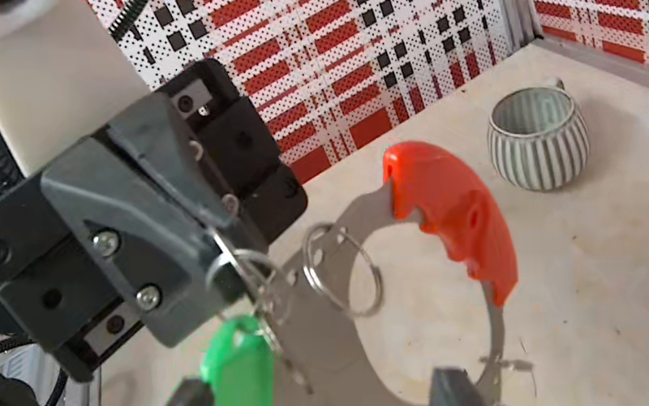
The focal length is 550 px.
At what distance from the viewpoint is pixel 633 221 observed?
526mm

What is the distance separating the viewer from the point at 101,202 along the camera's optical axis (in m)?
0.152

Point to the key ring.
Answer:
(315, 272)

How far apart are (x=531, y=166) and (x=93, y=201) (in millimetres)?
499

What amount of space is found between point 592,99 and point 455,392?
67.2cm

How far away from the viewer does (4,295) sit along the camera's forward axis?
174mm

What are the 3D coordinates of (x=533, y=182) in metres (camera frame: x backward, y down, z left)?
(-0.578, -0.025, -0.219)

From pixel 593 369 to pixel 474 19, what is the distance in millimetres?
553

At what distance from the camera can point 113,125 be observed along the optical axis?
175mm

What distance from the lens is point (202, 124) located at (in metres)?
0.206

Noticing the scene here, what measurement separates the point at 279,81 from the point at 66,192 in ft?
2.069

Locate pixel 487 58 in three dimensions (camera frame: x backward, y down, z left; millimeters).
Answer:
(-884, -227, -272)

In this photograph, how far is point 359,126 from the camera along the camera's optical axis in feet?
2.795

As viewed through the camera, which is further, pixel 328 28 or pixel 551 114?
pixel 328 28

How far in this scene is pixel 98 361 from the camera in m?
0.195

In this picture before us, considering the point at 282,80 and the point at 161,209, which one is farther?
the point at 282,80

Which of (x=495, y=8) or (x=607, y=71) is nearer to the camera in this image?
(x=607, y=71)

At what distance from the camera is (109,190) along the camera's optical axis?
0.498ft
